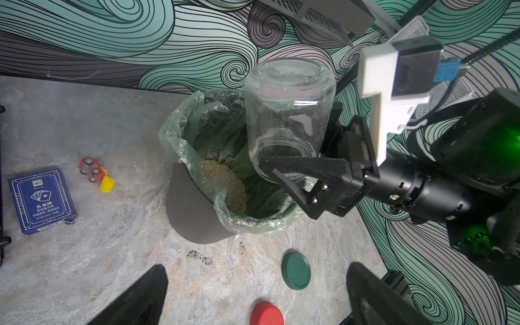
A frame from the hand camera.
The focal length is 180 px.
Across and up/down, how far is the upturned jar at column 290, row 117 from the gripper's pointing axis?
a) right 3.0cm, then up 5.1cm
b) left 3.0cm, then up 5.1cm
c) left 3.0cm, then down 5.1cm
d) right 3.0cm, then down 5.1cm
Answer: a) right 3.0cm, then up 5.1cm
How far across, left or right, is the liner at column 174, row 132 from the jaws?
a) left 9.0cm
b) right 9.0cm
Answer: a) left 9.0cm
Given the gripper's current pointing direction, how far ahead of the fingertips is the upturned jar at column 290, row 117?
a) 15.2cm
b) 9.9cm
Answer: b) 9.9cm
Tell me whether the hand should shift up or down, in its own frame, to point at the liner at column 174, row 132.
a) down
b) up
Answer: b) up
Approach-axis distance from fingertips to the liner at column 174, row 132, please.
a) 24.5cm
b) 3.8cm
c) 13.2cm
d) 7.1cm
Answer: c) 13.2cm
